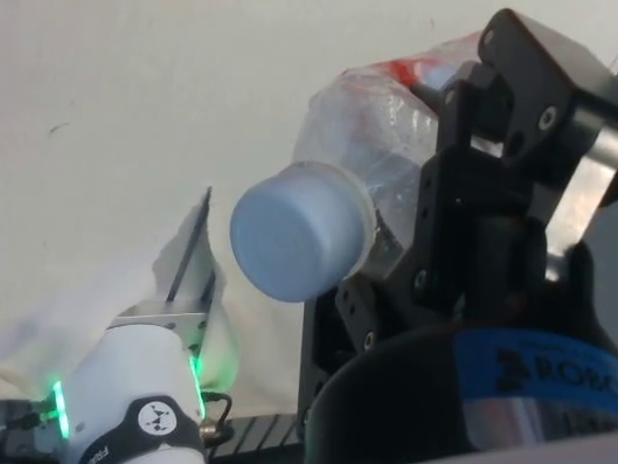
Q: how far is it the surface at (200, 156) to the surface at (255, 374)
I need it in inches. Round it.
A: Roughly 15 inches
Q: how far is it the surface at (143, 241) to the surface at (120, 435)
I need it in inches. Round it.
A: Roughly 7 inches
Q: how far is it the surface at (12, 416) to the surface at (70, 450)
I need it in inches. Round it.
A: Roughly 4 inches
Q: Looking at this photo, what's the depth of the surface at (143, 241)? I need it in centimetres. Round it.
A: Roughly 70 centimetres
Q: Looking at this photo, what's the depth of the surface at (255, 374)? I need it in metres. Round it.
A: Roughly 0.94 metres
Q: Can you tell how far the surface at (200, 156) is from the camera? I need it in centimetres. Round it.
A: Roughly 66 centimetres
